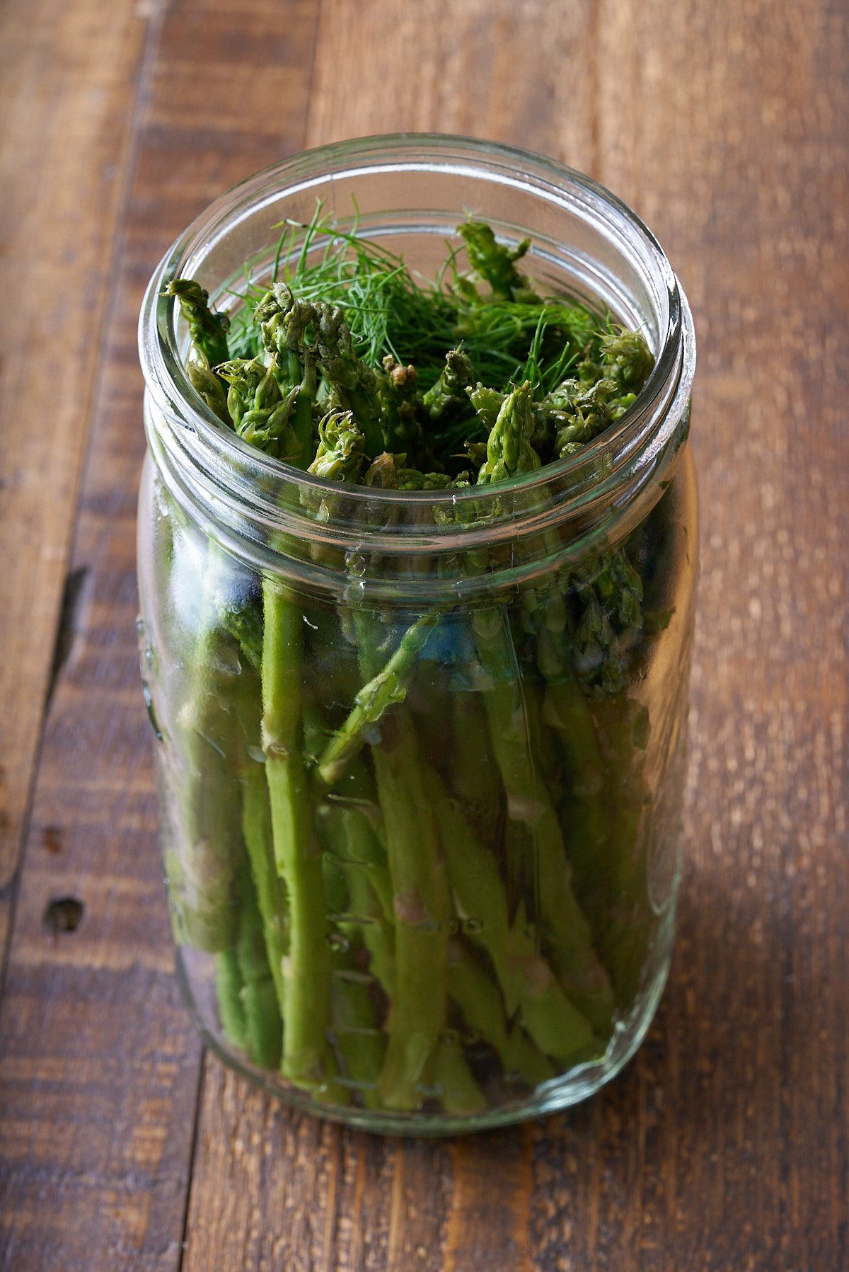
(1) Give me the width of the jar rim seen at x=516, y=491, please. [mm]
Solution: 84
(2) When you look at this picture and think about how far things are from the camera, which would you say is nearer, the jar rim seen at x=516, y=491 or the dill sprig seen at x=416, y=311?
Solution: jar rim
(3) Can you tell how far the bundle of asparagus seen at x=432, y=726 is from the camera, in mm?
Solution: 349
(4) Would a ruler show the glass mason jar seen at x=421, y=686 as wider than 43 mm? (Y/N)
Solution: Y
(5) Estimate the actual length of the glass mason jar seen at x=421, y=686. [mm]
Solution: 162
